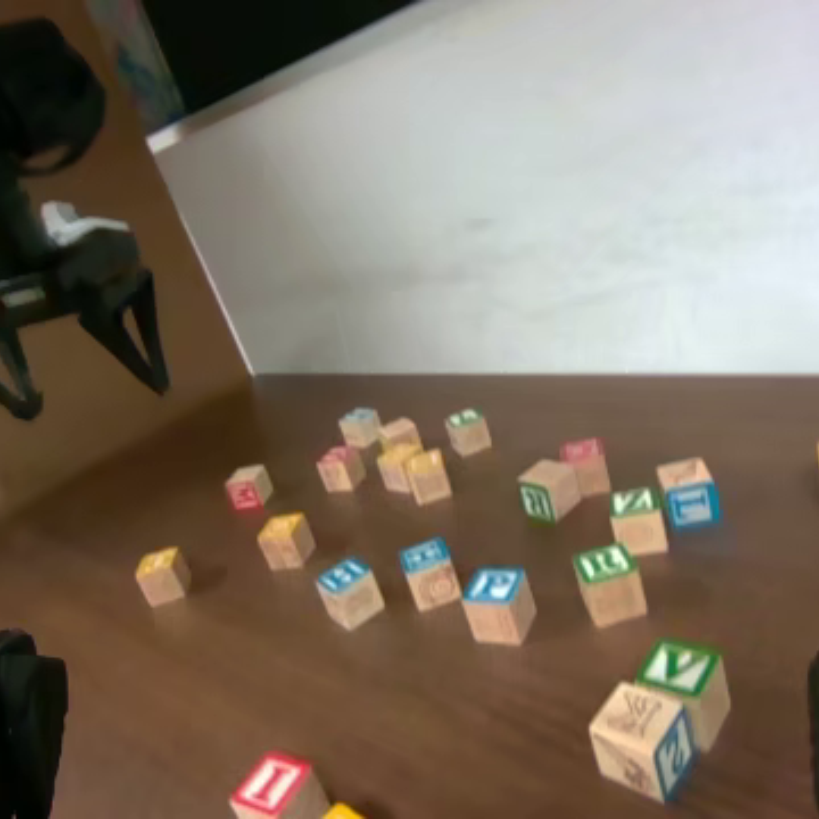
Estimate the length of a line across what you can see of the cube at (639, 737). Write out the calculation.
Physical size ≈ 4.4 cm
Edge pixels: (596, 716), (692, 764)
Apparent size = √((692 - 596)² + (764 - 716)²) = 107 px
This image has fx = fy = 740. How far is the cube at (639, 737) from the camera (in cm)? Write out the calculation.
Depth = focal length × physical size / apparent size = 740 × 4.4 / 107 = 30.4 cm
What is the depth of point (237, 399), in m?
1.088
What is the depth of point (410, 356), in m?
0.932
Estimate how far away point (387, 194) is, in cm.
83.1
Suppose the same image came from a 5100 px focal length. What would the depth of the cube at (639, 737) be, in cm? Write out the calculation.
Depth = focal length × physical size / apparent size = 5100 × 4.4 / 107 = 209.7 cm
